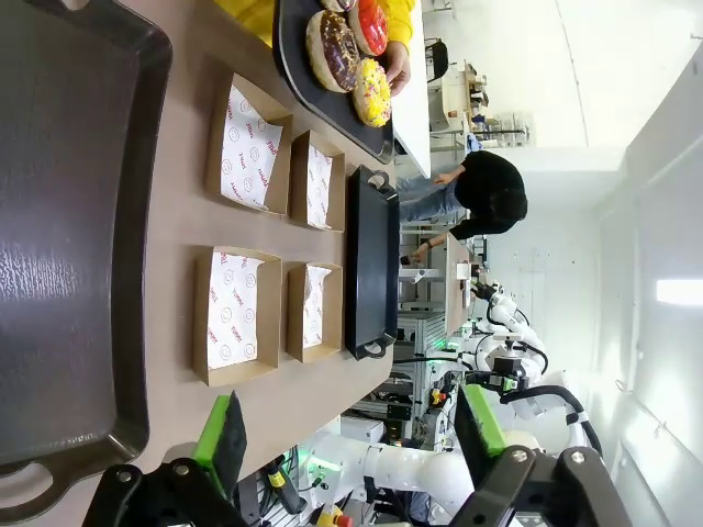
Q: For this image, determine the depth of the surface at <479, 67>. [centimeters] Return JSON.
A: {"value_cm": 446.4}
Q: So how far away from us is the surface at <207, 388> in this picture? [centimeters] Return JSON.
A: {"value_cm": 40.8}
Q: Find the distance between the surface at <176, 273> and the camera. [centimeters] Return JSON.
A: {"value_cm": 37.2}
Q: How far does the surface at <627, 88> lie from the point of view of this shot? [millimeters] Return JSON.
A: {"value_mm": 3522}
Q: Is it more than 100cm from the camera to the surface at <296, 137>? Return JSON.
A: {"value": false}
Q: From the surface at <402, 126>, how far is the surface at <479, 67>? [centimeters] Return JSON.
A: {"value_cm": 412.5}
